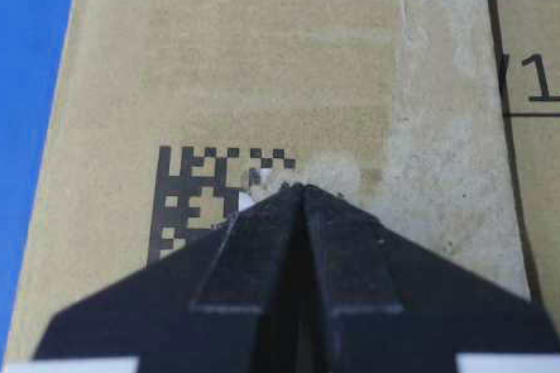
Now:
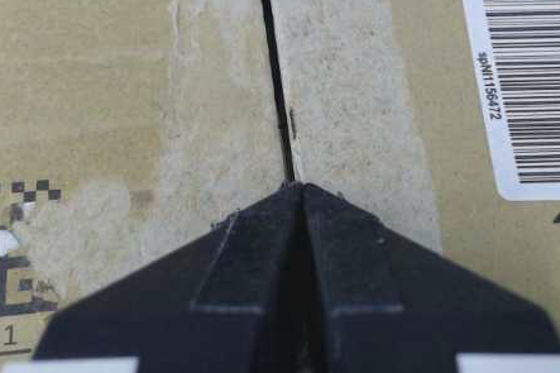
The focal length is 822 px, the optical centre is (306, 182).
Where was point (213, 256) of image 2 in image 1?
on the gripper
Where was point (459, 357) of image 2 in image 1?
on the gripper
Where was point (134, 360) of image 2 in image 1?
on the gripper
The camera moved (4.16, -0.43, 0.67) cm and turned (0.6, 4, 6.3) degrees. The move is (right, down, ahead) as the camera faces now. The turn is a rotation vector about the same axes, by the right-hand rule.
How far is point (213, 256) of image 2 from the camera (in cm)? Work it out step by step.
In image 1: it moves with the camera, so can't triangulate
Depth: about 11.7 cm
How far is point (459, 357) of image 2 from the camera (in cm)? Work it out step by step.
In image 1: it moves with the camera, so can't triangulate
Depth: about 8.5 cm
